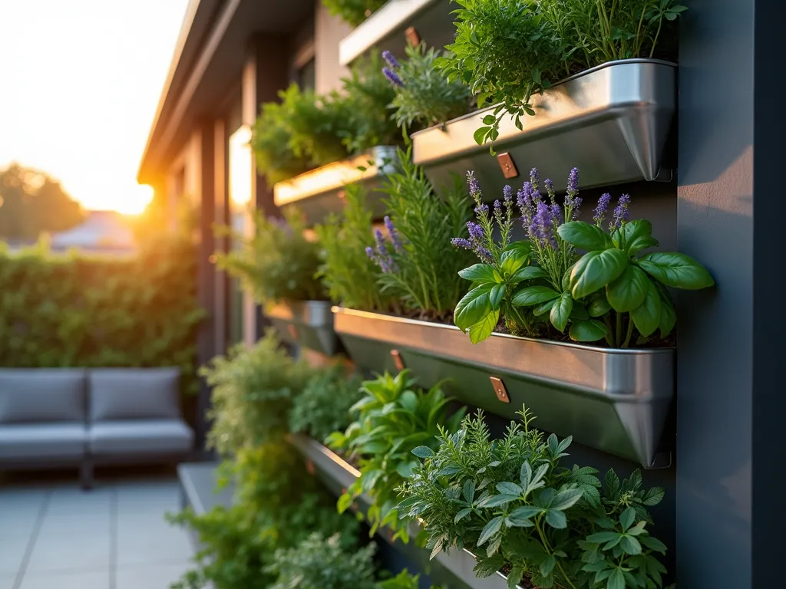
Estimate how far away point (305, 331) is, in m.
2.910
